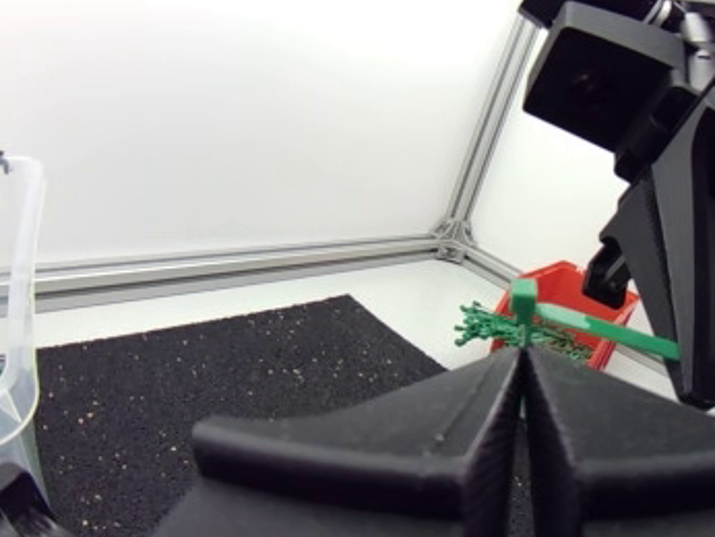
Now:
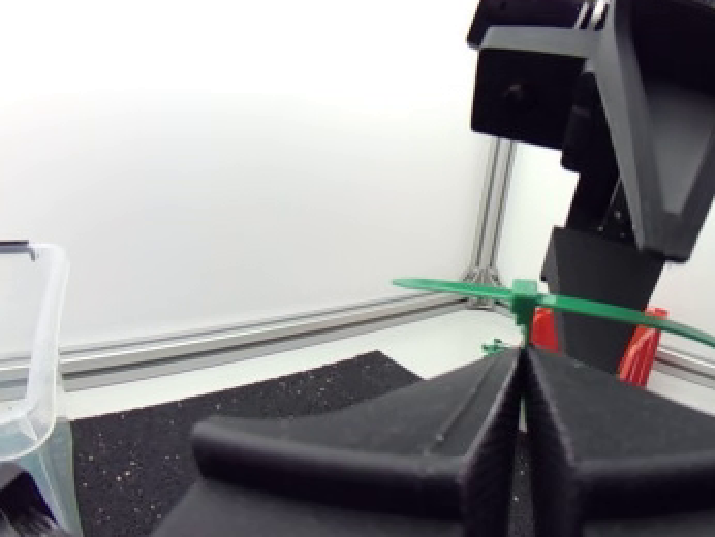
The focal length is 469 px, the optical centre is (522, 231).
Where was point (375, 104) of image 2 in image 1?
[381, 42]
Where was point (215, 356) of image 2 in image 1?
[182, 285]
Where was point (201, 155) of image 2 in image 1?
[196, 71]
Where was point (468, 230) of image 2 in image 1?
[448, 182]
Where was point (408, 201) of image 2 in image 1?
[395, 145]
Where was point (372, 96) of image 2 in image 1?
[380, 33]
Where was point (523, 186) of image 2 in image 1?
[511, 150]
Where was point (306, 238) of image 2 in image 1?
[290, 170]
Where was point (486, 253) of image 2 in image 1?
[462, 207]
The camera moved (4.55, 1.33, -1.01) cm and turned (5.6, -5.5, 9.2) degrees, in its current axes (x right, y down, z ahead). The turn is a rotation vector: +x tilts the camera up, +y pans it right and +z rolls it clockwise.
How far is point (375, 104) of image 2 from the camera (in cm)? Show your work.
In image 1: (381, 42)
Lens distortion: too large to triangulate
Estimated depth ≈ 69.2 cm
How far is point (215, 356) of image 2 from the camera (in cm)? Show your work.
In image 1: (182, 285)
Lens distortion: too large to triangulate
Estimated depth ≈ 49.9 cm
